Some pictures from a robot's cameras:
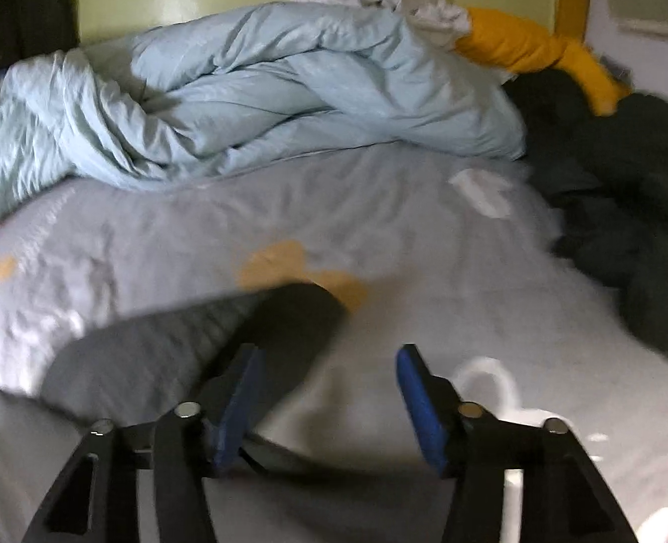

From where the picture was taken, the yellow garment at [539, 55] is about 45.5 cm away.
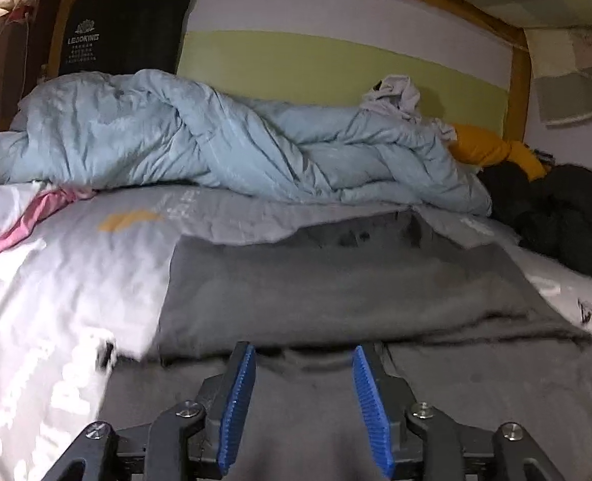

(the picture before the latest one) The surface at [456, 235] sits 34.7 cm from the camera.
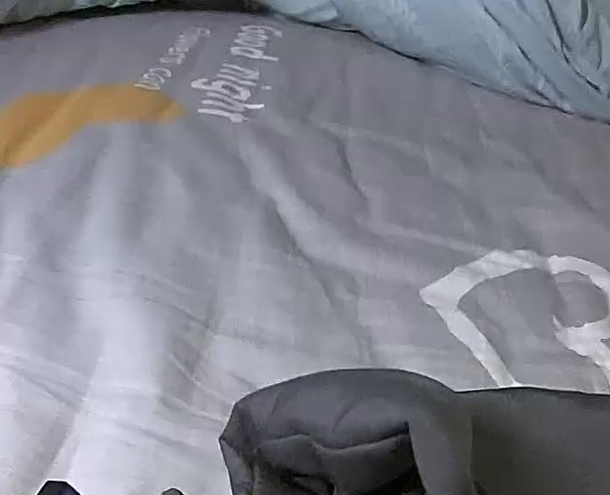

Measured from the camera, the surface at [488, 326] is 21.7 cm away.
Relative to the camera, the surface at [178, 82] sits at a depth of 36.8 cm.
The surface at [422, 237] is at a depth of 26.0 cm.
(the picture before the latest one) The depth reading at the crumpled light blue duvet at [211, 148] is 74.3 cm.
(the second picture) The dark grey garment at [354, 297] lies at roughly 34.6 cm from the camera.
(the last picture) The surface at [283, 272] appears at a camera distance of 21.8 cm.
